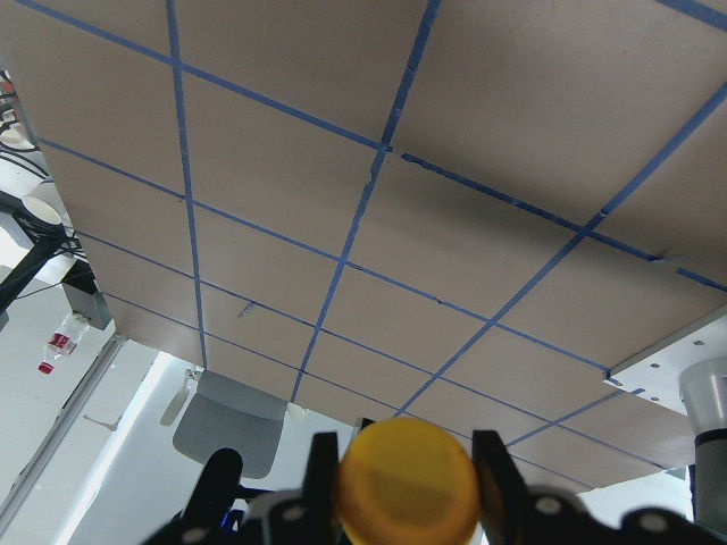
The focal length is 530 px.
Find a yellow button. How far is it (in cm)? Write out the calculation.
Position in the image: (407, 488)
Opposite edges: (336, 481), (476, 481)
Size in pixels = 476 − 336 = 140 px
Real size ≈ 3.6 cm
Depth = focal length × real size ÷ size in pixels = 530 × 3.6 ÷ 140 = 13.6 cm
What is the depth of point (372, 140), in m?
0.571
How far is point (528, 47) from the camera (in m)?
0.436
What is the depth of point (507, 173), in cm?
55.1
